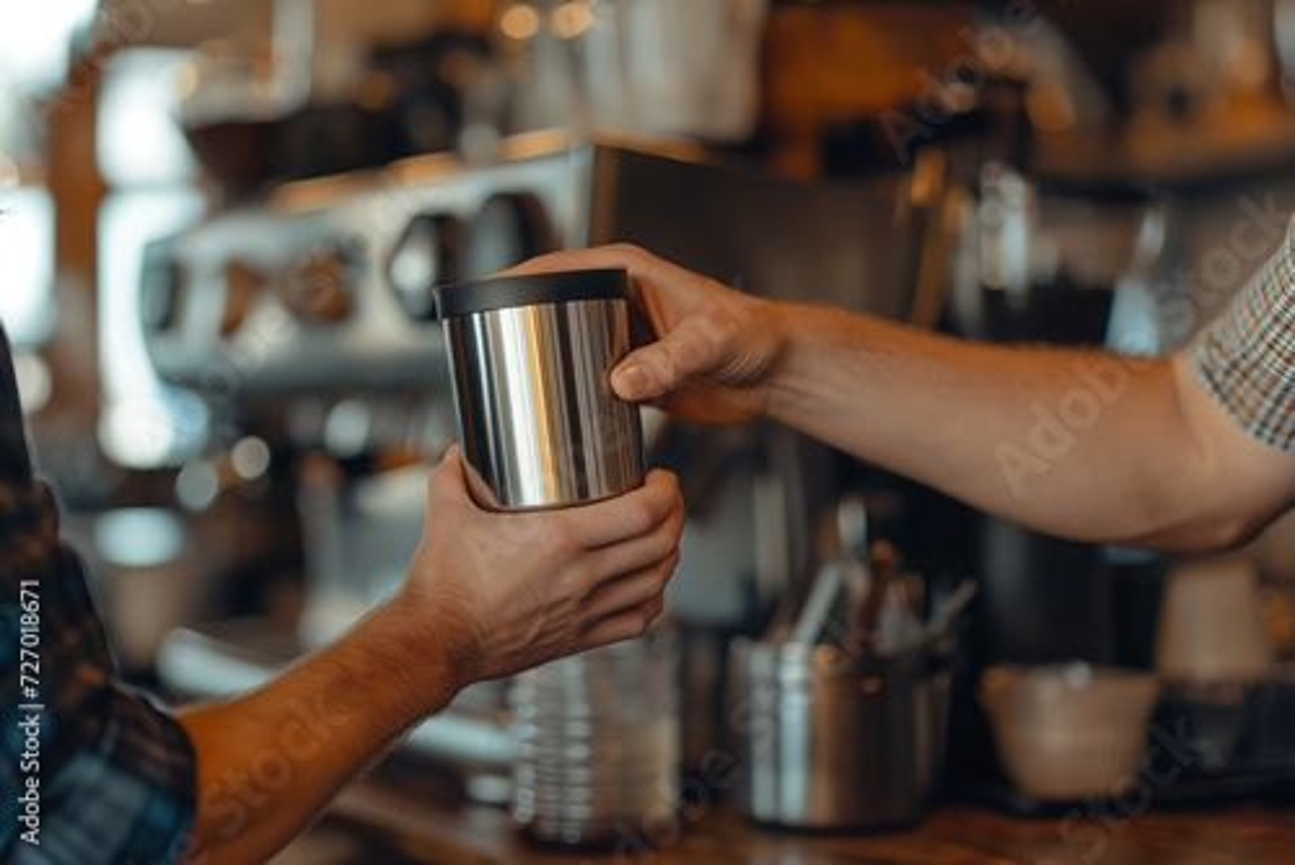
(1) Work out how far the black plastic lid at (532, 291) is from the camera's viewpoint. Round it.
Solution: Approx. 103 cm.
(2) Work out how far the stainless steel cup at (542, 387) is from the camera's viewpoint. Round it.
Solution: Approx. 103 cm.
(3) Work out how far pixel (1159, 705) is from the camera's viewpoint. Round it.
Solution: Approx. 138 cm.
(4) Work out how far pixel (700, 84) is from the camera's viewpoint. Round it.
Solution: Approx. 151 cm.
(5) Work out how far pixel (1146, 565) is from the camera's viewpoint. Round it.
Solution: Approx. 144 cm.
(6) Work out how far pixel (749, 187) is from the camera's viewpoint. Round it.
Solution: Approx. 145 cm.
